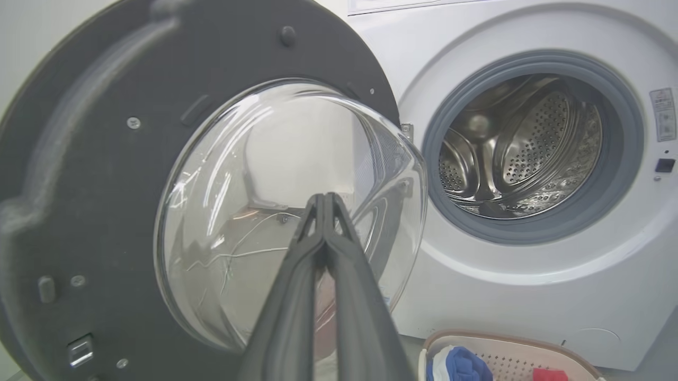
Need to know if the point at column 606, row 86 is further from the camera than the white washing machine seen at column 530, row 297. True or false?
False
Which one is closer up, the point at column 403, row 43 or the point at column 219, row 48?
point at column 219, row 48
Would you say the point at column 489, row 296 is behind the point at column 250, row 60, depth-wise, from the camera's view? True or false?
True
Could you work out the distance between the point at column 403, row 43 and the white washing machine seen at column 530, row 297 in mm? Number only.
540
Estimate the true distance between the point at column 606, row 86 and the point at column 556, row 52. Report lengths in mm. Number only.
91
